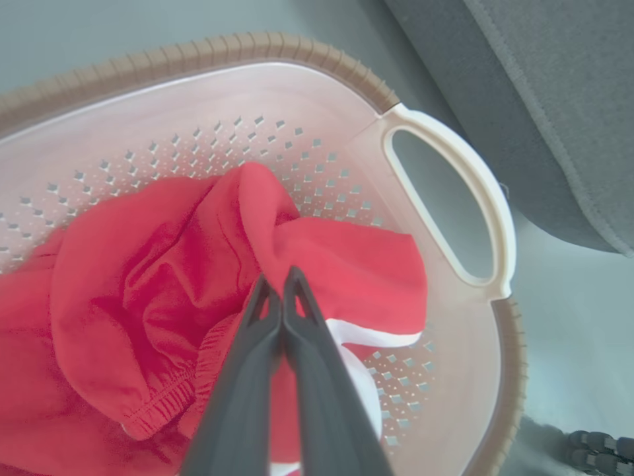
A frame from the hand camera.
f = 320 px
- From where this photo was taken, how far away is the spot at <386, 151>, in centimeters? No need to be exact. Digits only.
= 17
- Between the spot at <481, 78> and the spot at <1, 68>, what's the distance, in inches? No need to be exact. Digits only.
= 15
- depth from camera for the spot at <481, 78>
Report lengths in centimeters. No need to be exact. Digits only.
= 28
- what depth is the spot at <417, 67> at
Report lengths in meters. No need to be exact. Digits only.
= 0.34
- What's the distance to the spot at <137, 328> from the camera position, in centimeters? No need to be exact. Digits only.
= 16
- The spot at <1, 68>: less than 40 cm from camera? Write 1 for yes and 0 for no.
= 1
